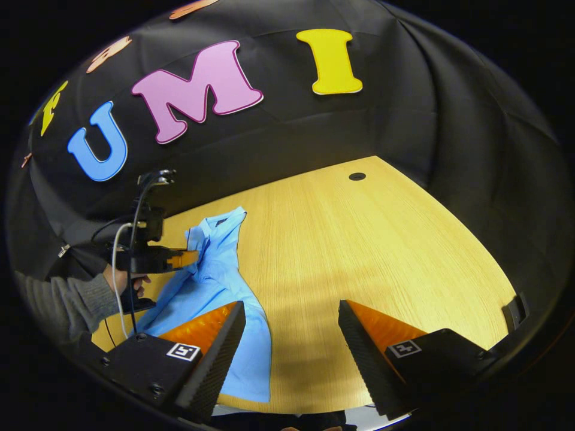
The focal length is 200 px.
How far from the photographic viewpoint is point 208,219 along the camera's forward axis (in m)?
0.618

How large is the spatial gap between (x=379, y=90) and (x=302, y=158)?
401 mm

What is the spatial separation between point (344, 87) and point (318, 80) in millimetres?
84

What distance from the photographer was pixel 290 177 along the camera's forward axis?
2.297 ft

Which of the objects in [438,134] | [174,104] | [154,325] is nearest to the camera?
[154,325]

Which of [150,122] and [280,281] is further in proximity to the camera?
[150,122]

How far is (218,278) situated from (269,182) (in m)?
0.450

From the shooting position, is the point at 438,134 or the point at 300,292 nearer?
the point at 300,292

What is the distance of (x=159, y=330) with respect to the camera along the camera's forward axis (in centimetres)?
27.9

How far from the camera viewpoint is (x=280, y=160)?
642 millimetres

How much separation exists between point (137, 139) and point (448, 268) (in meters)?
0.921

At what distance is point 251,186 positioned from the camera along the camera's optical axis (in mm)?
706

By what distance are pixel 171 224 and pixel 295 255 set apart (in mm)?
588

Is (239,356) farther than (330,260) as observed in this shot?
No

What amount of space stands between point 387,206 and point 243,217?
1.311ft

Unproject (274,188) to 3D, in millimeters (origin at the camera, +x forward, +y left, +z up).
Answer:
(666, 47, 108)

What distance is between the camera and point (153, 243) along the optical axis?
2.040 feet

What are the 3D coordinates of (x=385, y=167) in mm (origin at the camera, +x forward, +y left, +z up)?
(568, -328, 186)

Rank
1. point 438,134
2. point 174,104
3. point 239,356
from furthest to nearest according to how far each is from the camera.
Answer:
point 438,134
point 174,104
point 239,356

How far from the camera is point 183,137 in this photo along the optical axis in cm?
51.4

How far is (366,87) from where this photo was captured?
0.453 metres

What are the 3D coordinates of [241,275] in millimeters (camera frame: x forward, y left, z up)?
(370, 96, -140)

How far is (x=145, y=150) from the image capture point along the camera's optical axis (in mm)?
502
